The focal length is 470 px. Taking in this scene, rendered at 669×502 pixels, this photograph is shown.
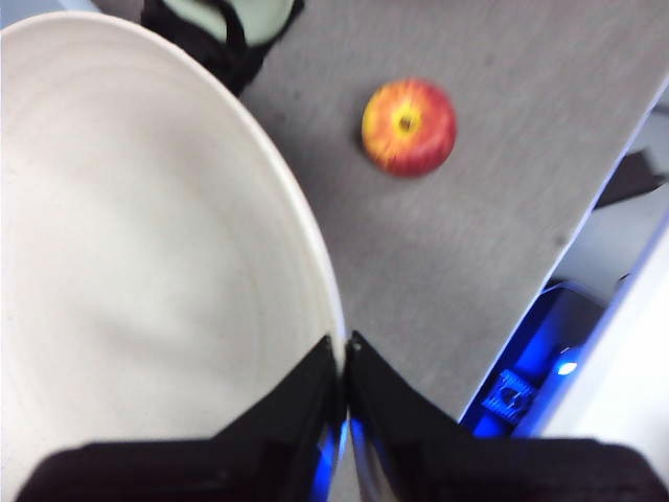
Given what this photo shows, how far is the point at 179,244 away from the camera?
0.576ft

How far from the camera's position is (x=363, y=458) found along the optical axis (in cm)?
9.9

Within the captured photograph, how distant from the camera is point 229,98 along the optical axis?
127 mm

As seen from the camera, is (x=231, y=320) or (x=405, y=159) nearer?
(x=231, y=320)

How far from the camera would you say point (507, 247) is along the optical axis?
372 mm

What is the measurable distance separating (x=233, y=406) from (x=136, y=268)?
65 millimetres

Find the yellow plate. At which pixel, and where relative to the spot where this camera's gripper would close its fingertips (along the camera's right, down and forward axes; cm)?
(145, 282), offset (-7.6, -1.5, 5.2)

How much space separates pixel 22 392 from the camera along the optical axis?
0.195 metres

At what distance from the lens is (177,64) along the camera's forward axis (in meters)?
0.134

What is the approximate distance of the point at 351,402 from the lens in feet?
0.362

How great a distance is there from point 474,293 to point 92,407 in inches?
10.69

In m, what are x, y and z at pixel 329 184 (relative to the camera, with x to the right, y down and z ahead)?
(-0.011, -0.058, 0.407)

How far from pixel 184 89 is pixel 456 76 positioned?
322 mm

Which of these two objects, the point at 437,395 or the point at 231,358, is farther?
the point at 437,395

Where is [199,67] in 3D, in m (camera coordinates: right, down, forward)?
(-0.039, -0.050, 0.130)

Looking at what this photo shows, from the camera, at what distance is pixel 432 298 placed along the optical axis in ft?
1.234

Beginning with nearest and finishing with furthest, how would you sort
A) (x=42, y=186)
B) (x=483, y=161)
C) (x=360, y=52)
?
(x=42, y=186) → (x=483, y=161) → (x=360, y=52)

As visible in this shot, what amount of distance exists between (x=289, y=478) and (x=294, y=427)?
0.012 m
